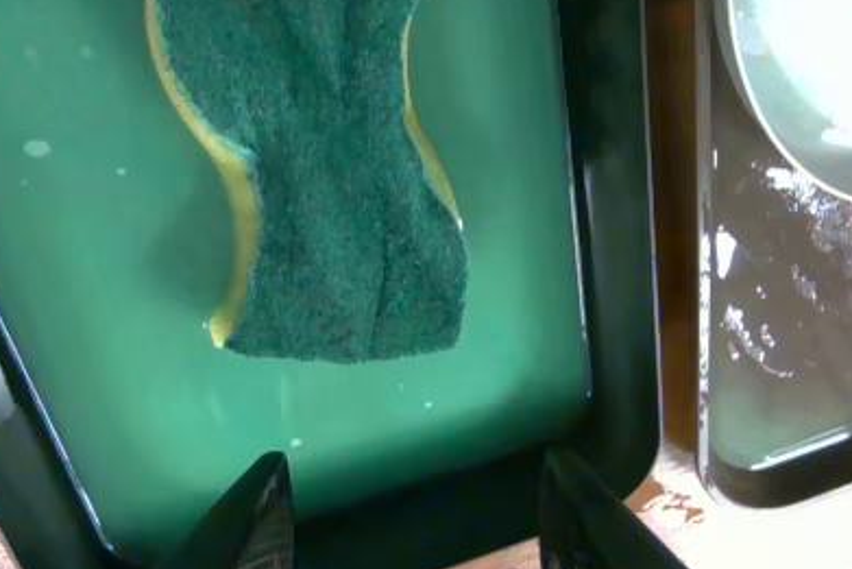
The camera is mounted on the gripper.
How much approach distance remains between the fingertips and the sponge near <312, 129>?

approximately 101 millimetres

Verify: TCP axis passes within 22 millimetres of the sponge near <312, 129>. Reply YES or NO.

NO

